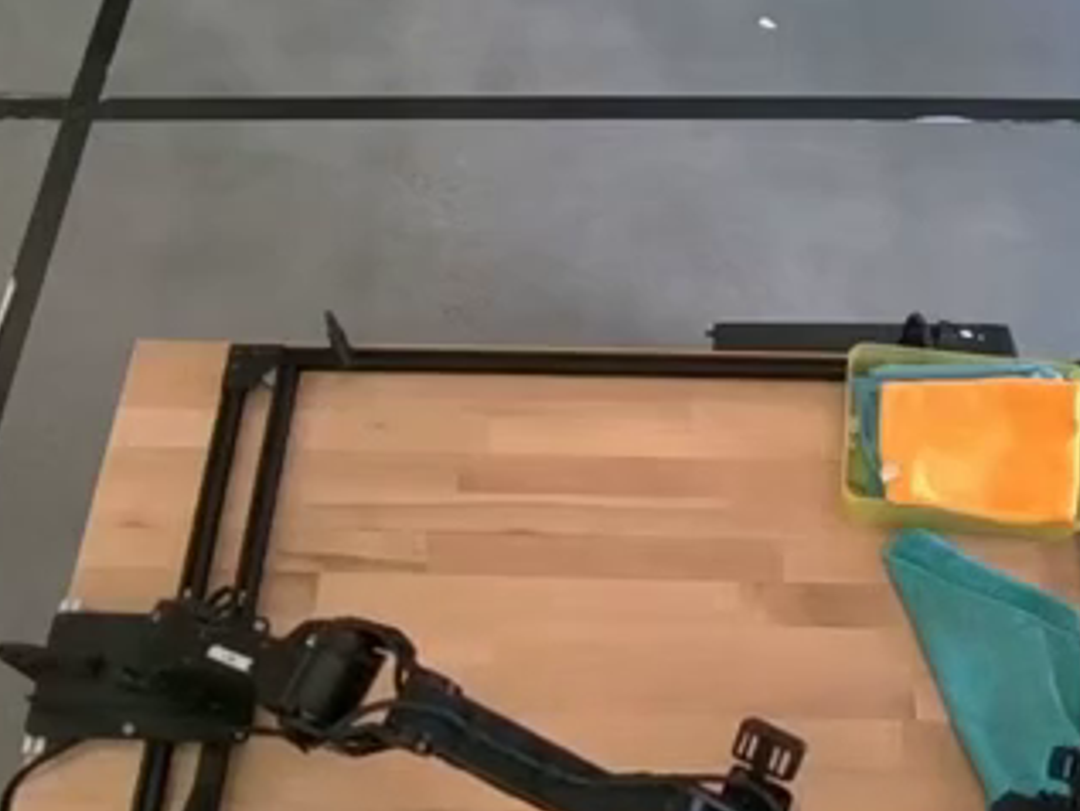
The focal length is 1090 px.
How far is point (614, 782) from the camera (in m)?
0.73
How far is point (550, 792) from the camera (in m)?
0.72
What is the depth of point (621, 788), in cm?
73.4
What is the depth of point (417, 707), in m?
0.70
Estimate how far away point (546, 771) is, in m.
0.72
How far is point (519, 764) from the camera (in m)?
0.71
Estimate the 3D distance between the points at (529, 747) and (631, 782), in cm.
7.4
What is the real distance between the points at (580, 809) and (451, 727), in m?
0.10
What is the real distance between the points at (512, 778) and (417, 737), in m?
0.07
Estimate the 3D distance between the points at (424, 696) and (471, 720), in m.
0.04
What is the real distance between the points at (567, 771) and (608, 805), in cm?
3.6
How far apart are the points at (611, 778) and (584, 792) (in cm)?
2.1
